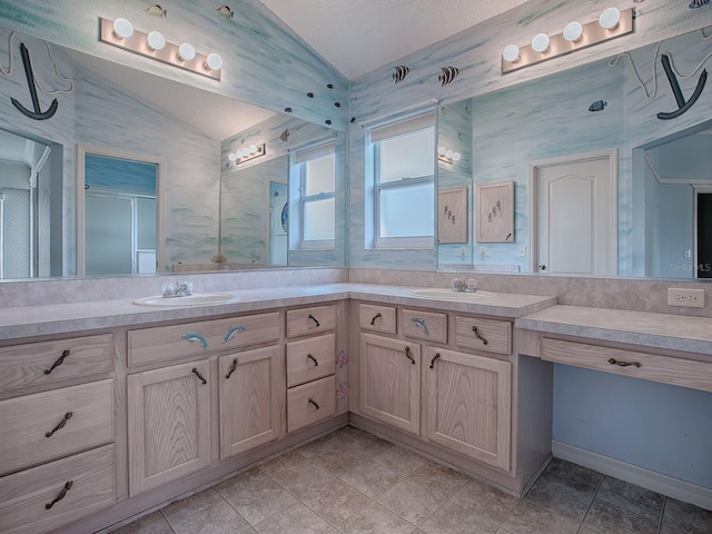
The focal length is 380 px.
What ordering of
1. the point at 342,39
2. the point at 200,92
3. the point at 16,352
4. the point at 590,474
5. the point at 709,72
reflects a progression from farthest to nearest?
the point at 342,39
the point at 200,92
the point at 590,474
the point at 709,72
the point at 16,352

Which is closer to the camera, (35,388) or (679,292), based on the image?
(35,388)

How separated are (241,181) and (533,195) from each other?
67.9 inches

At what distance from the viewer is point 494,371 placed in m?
1.72

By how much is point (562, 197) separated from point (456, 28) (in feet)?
4.15

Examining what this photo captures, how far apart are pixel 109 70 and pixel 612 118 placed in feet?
8.04

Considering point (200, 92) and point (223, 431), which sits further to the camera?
point (200, 92)

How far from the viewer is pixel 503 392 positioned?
5.56 feet

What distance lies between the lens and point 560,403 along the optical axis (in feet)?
6.67

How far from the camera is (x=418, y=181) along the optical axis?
2.73 meters

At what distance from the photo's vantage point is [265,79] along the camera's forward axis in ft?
8.38

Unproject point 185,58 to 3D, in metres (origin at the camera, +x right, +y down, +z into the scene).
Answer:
(-0.96, -1.17, 2.15)

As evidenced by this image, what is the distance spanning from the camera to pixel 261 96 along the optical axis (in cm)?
254

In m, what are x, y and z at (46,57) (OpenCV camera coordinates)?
(-1.38, -0.93, 1.71)

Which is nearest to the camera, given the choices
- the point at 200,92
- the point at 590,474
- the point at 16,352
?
the point at 16,352

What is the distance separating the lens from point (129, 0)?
1941mm

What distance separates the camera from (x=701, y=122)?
1627 mm

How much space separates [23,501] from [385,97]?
289cm

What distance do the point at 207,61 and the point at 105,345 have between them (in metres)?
1.70

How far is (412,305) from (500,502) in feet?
3.14

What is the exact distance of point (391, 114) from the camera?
2.79 m

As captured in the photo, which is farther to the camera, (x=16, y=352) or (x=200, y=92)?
(x=200, y=92)

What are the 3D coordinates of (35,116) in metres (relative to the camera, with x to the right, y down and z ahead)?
(-1.39, -0.65, 1.66)
